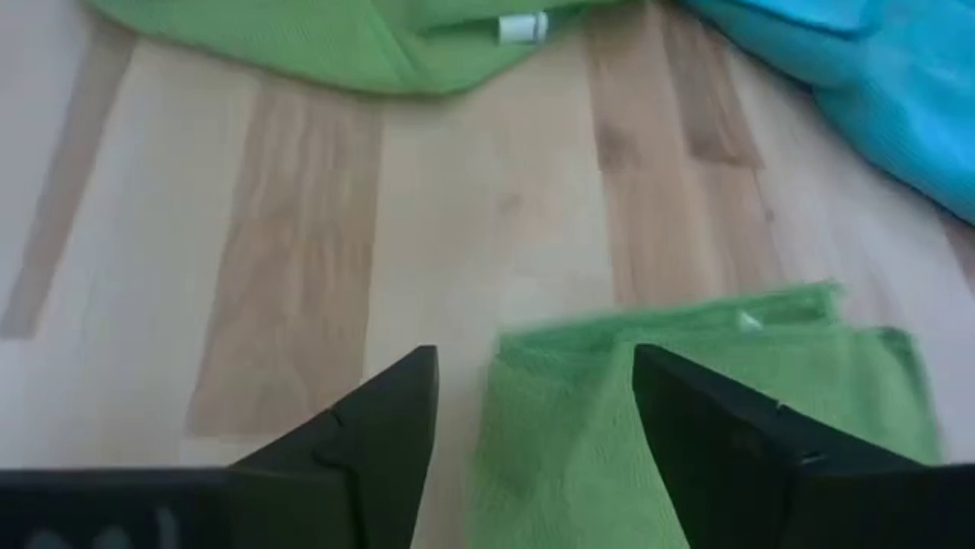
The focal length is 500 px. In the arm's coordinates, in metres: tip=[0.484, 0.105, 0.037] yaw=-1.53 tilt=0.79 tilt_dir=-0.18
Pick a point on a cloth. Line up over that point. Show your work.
Cloth: at (881, 55)
Spot straight below the gripper: (487, 399)
Offset right in the image ≈ 0.180 m
Offset up in the image ≈ 0.159 m
Image right, in the arm's axes = (cos(yaw), sin(yaw)) = (cos(-1.53), sin(-1.53)) = (0.041, -0.999)
Image up, in the arm's axes = (-sin(yaw), cos(yaw)) = (0.999, 0.041)
Move = offset right · image right + offset up · image up = 0.180 · (0.041, -0.999) + 0.159 · (0.999, 0.041) = (0.166, -0.173) m
Goal = tip + move = (0.484, 0.105) + (0.166, -0.173) = (0.650, -0.068) m
Distance to move = √(0.166² + (-0.173)²) = 0.240 m
Lined up before moving (within 0.02 m)? 0.240 ≥ 0.02, so no
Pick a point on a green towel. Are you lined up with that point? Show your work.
Green towel: at (570, 493)
Spot straight below the gripper: (487, 399)
Offset right in the image ≈ 0.025 m
Offset up in the image ≈ -0.027 m
Image right, in the arm's axes = (cos(yaw), sin(yaw)) = (cos(-1.53), sin(-1.53)) = (0.041, -0.999)
Image up, in the arm's axes = (-sin(yaw), cos(yaw)) = (0.999, 0.041)
Move = offset right · image right + offset up · image up = 0.025 · (0.041, -0.999) + (-0.027) · (0.999, 0.041) = (-0.026, -0.026) m
Goal = tip + move = (0.484, 0.105) + (-0.026, -0.026) = (0.458, 0.079) m
Distance to move = √((-0.026)² + (-0.026)²) = 0.037 m
Lined up (within 0.02 m)? 0.037 ≥ 0.02, so no
